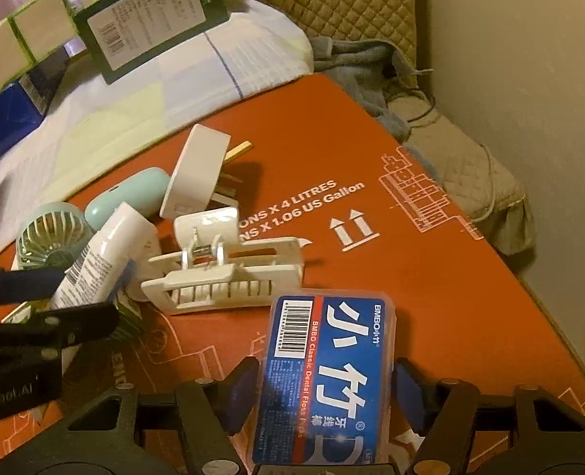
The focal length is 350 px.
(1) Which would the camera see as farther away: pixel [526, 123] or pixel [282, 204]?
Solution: My answer is pixel [526, 123].
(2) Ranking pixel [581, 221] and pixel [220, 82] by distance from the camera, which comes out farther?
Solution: Pixel [581, 221] sits farther back.
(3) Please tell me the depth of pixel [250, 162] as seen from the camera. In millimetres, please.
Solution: It's roughly 251 millimetres from the lens.
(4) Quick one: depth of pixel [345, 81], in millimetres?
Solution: That's 645 millimetres.
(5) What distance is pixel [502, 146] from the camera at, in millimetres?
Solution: Around 632 millimetres.
